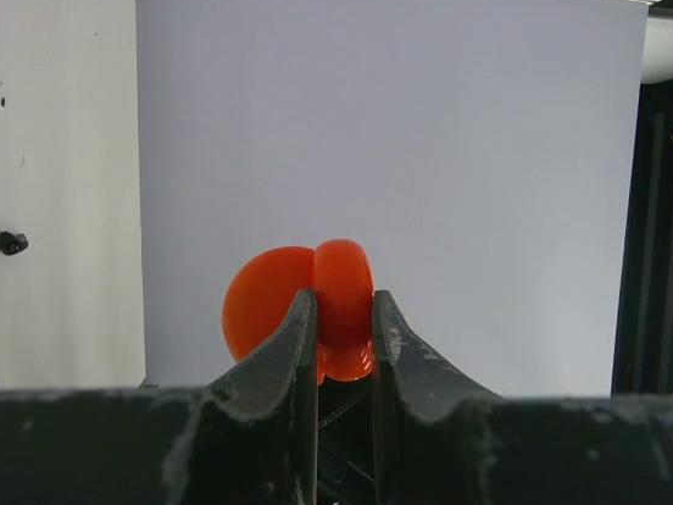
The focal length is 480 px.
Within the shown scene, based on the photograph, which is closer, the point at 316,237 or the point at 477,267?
the point at 316,237

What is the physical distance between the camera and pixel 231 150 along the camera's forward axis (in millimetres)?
789

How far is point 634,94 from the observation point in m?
0.923

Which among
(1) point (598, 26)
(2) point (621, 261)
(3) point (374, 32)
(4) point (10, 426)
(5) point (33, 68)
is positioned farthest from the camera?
(2) point (621, 261)

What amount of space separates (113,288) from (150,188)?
0.241 m

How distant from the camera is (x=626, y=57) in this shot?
35.65 inches

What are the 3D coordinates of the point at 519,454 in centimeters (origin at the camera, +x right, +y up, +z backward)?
(1.2, -1.4, -3.2)

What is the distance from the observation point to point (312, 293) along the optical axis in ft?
0.450

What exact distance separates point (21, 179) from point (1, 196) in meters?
0.031

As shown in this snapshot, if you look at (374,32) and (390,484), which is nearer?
(390,484)

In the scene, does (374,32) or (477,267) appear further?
(477,267)

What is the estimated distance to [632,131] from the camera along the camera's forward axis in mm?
934

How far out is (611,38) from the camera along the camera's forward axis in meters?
0.892

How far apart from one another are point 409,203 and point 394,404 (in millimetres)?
812

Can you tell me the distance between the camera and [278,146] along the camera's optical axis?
803mm

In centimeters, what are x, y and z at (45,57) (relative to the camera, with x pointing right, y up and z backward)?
(-23.7, 15.9, -38.7)

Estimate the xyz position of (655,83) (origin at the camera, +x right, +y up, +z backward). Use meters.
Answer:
(1.530, 0.810, -2.177)

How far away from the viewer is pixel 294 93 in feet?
2.604

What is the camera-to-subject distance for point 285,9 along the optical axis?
77.0 cm

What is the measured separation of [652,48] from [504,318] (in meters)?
1.306

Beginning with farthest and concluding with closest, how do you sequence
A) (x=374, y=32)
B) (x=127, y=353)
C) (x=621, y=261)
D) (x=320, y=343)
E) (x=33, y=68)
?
1. (x=621, y=261)
2. (x=374, y=32)
3. (x=127, y=353)
4. (x=33, y=68)
5. (x=320, y=343)

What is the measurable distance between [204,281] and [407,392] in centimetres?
77.8

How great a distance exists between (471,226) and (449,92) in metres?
0.252
